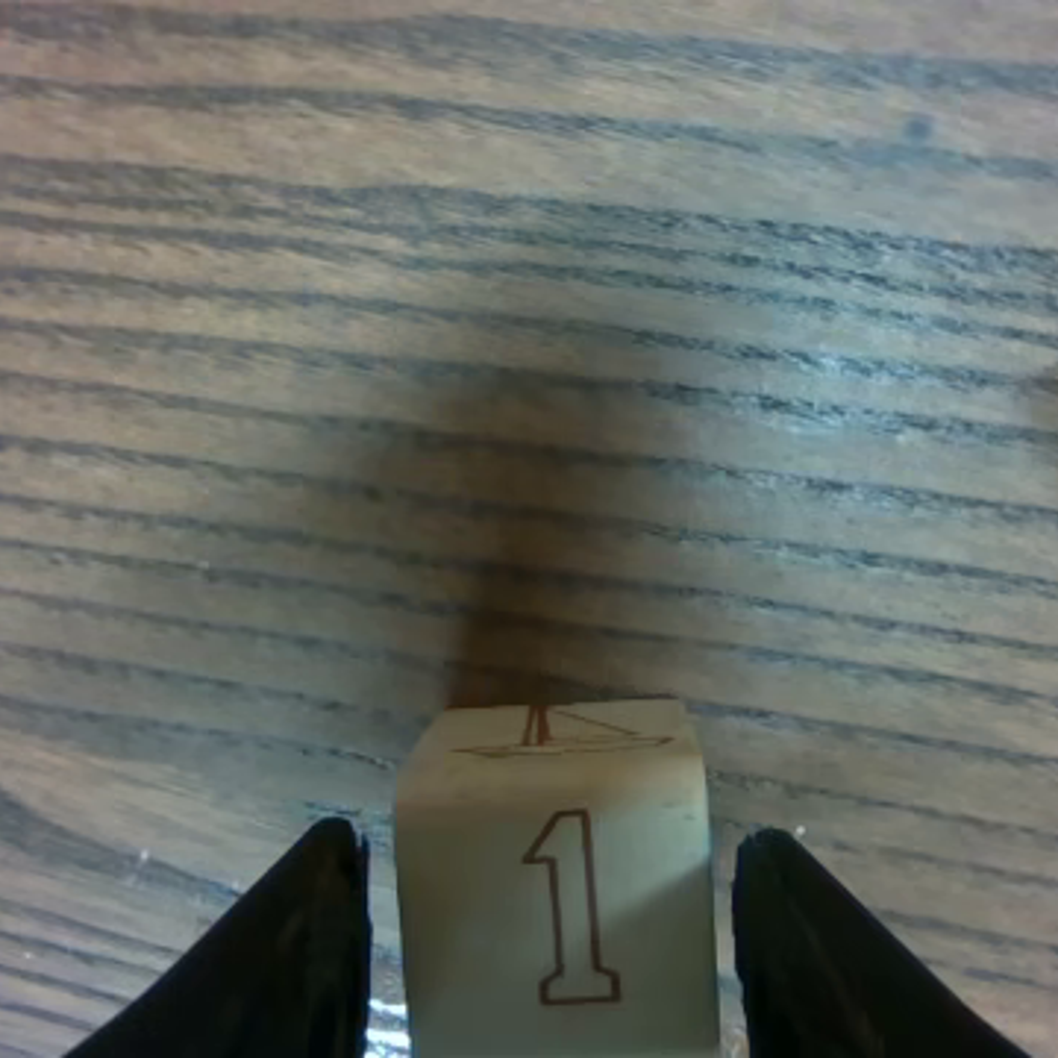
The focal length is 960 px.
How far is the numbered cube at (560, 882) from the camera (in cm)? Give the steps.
Real size ≈ 2.7 cm
Edges: (401, 890), (709, 875)
Size in the image = sqrt((709 - 401)^2 + (890 - 875)^2) = 308 px
Distance from the camera = focal length * real size / size in the image = 960 * 2.7 / 308 = 8.4 cm
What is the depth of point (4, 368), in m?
0.12
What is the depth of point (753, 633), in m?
0.12
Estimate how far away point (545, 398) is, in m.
0.12
